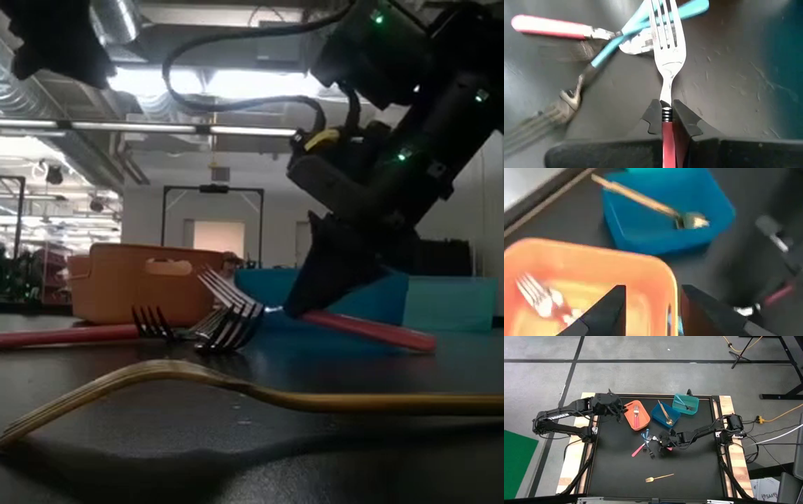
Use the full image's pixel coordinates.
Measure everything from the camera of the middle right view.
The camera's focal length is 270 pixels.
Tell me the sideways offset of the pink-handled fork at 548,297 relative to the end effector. 11.2 cm to the left
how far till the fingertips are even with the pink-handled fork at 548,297 21.2 cm
